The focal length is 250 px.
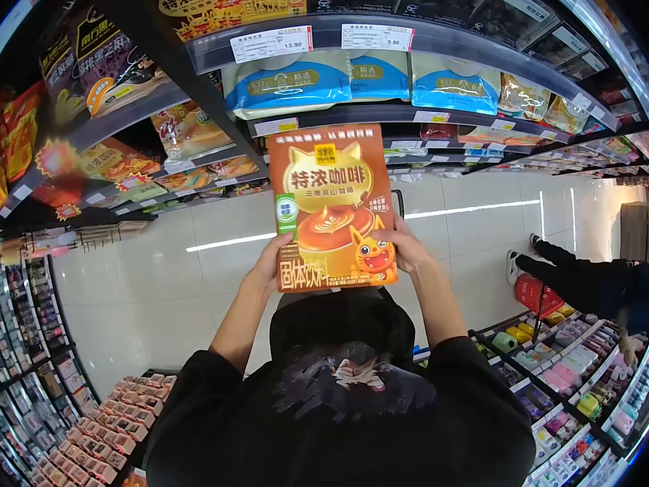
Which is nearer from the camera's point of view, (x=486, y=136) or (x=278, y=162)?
(x=278, y=162)

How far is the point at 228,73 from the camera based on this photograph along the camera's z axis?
1.281 feet

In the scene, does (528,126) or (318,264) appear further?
(528,126)

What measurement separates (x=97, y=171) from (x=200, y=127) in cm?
31.9

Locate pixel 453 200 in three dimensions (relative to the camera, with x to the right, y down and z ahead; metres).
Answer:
(0.843, -0.281, 1.452)

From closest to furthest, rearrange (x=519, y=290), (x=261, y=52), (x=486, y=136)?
(x=261, y=52), (x=486, y=136), (x=519, y=290)

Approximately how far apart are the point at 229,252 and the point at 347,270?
3.546ft

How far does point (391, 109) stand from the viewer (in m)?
0.490

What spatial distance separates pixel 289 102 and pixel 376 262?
33.9 cm

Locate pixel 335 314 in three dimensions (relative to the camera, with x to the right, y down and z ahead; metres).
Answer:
(0.025, 0.159, 0.544)

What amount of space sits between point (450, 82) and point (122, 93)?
24.02 inches

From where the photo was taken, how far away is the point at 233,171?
0.858 meters

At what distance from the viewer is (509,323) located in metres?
1.428

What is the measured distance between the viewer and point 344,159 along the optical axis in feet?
1.326

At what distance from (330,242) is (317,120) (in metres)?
0.290

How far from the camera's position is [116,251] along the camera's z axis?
136.3 centimetres

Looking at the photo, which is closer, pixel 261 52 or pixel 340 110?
pixel 261 52

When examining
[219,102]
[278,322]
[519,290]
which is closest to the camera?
[219,102]

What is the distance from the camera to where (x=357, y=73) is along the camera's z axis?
417 millimetres

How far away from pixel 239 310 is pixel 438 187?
1.392 m

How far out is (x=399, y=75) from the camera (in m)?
0.413

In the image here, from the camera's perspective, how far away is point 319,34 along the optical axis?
0.721 feet

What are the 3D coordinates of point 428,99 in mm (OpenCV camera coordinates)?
(229, -309, 440)
